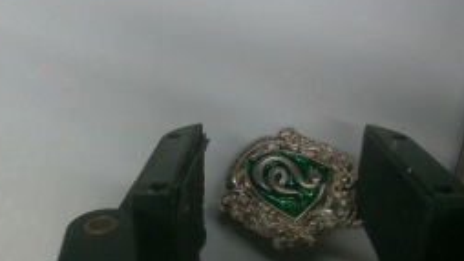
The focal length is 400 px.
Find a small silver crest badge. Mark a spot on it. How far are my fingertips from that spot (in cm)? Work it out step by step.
Where the fingertips would meet: pixel (273, 159), depth ≈ 11.2 cm
Small silver crest badge: pixel (289, 187), depth ≈ 11.6 cm
Ahead = object depth - fingertip depth = 11.6 - 11.2 = 0.4 cm
Right of the fingertips ≈ 0.5 cm
Down from the fingertips ≈ 0.8 cm
Distance = √(ahead² + right² + down²) = √(0.4² + 0.5² + 0.8²) = 1.0 cm
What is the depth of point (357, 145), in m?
0.127
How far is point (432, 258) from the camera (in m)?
0.069
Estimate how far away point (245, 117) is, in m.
0.129
